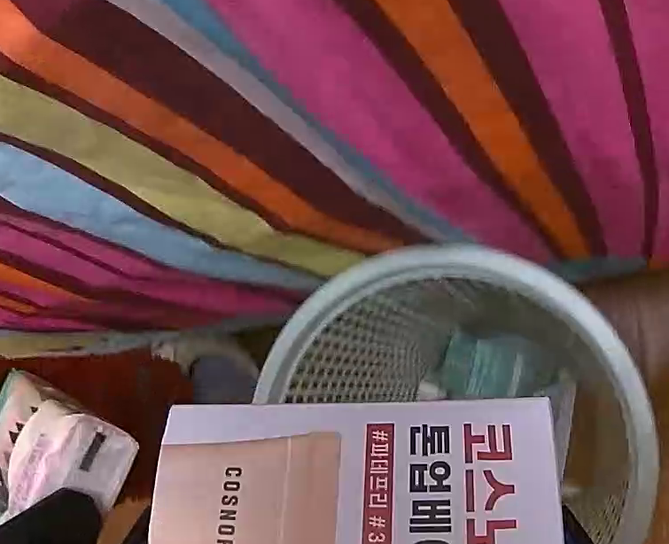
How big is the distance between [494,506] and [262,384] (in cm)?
26.8

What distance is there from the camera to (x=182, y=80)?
15.5 cm

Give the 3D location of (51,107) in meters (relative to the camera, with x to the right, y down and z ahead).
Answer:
(-0.095, -0.059, 0.161)

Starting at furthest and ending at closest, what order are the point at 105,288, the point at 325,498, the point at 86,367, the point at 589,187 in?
the point at 86,367 → the point at 105,288 → the point at 589,187 → the point at 325,498

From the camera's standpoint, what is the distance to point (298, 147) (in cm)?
19.1

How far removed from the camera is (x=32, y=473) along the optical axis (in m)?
0.124

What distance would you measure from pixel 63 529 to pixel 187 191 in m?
0.144

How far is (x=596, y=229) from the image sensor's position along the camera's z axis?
0.259 m

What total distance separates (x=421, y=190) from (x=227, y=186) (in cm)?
7.8

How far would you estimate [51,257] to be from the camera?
0.270 metres

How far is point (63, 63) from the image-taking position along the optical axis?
14.3 cm

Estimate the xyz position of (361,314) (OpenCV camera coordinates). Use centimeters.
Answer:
(1.8, 2.8, 35.2)

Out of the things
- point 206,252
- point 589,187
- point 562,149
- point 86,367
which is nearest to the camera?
point 562,149

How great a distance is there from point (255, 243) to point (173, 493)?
0.180m

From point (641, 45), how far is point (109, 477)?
190mm

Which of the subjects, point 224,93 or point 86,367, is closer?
point 224,93

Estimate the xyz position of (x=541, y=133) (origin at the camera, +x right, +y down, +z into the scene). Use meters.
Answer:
(0.070, -0.050, 0.175)

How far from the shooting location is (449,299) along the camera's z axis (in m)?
0.365

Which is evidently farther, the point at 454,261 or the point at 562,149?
the point at 454,261

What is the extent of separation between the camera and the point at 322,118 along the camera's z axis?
0.173m

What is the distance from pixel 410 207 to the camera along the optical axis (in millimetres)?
234

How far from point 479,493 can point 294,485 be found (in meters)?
0.034

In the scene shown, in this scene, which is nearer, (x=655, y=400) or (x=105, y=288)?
(x=105, y=288)
